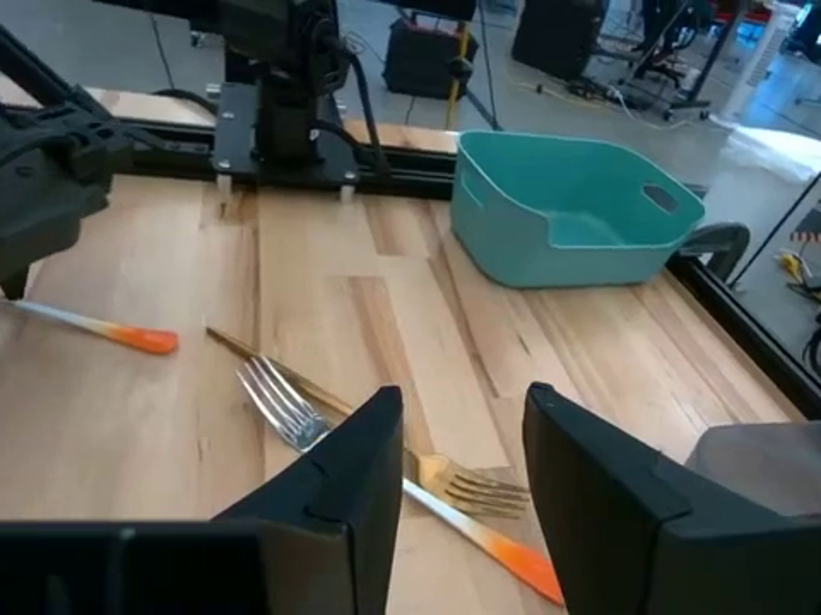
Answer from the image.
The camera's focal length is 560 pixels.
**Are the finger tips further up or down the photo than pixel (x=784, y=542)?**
In the photo, the finger tips appear further up.

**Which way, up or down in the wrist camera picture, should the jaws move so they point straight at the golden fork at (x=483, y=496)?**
In my own camera frame, to point at the golden fork at (x=483, y=496) I have to go down.

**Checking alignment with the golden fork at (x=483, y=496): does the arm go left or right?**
To line up with the golden fork at (x=483, y=496), the gripper must shift right.

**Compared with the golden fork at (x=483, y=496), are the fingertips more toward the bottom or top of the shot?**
The fingertips are nearer the top of the shot than the golden fork at (x=483, y=496).

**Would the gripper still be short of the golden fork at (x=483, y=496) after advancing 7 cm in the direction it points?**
Yes.

